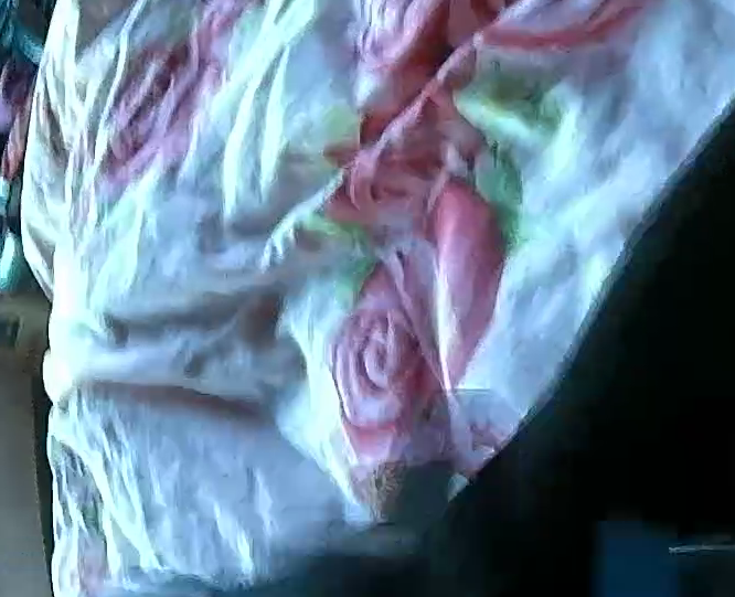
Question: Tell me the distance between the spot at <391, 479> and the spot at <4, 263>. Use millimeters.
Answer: 2262 mm

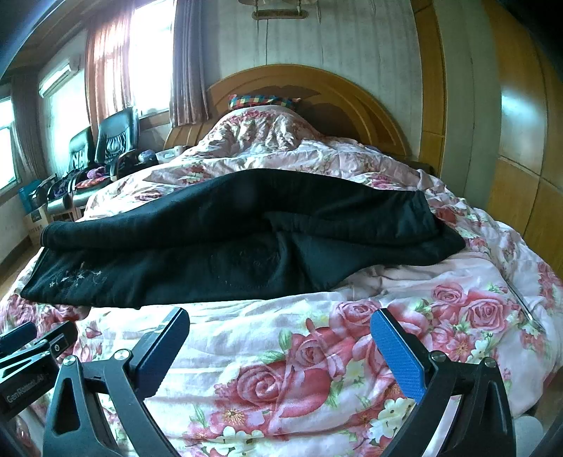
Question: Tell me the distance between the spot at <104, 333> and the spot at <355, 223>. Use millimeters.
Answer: 426 mm

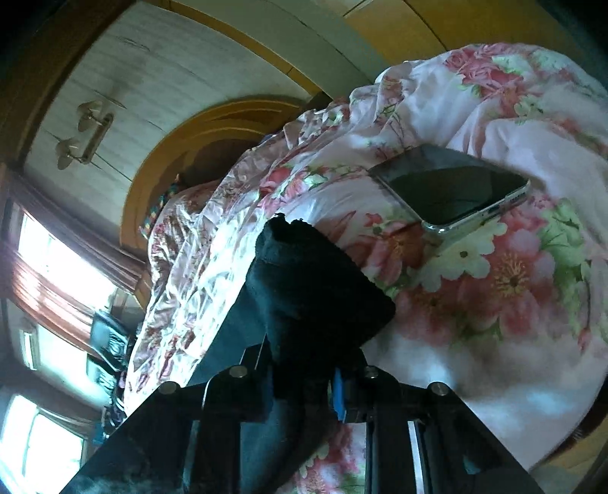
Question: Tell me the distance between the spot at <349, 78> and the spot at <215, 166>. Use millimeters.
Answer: 1157 mm

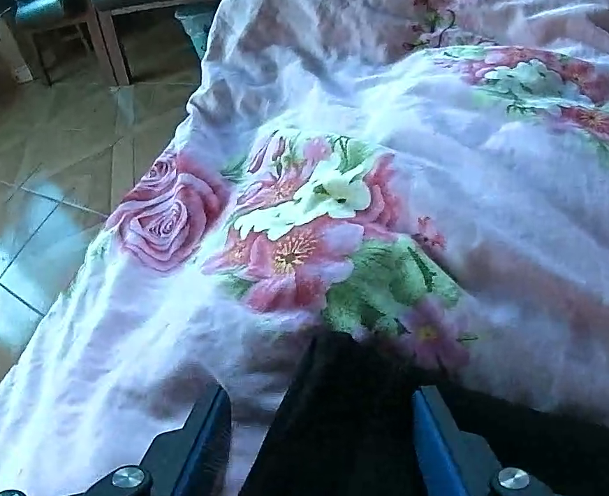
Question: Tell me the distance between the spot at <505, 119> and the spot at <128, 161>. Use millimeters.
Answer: 1218 mm

